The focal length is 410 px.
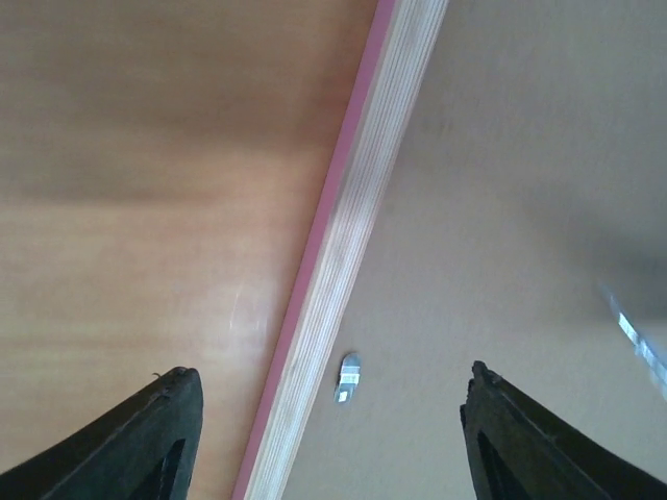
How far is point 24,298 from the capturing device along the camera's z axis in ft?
0.448

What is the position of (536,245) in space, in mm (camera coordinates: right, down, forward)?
(87, -1, 171)

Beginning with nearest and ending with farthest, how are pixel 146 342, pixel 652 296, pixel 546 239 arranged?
pixel 146 342 < pixel 546 239 < pixel 652 296

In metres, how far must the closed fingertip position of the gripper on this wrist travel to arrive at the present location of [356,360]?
0.078

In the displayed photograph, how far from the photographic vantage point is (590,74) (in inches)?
5.95

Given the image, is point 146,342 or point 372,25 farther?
point 146,342

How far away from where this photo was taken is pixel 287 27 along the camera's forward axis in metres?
0.126

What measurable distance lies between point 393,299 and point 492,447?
8.9cm

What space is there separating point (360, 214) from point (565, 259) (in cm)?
9.8

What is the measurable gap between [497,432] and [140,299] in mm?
122

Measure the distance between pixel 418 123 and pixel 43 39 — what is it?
0.117 m

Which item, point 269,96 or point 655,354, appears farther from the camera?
point 655,354

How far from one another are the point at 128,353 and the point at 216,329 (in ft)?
0.108

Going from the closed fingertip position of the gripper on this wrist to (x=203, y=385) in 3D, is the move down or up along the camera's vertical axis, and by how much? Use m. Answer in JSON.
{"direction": "down", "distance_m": 0.022}

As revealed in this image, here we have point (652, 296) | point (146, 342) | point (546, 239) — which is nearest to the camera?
point (146, 342)

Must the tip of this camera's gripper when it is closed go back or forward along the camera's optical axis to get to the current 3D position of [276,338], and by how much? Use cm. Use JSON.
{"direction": "forward", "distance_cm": 6.6}

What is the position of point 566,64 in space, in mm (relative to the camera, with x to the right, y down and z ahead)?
(87, -67, 148)

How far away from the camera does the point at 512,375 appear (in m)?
0.193

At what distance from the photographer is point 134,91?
0.123 m

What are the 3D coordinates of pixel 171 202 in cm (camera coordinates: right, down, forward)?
(-5.3, -1.5, 13.6)

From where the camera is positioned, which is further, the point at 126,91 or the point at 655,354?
the point at 655,354

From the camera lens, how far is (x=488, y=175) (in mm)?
156

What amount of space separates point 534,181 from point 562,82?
0.037 m

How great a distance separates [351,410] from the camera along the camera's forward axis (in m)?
0.180

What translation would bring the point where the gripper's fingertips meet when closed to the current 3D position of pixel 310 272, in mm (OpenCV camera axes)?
(-8, -24, 58)

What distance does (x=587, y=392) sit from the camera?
20.9 centimetres

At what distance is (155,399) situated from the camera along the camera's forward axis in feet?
0.243
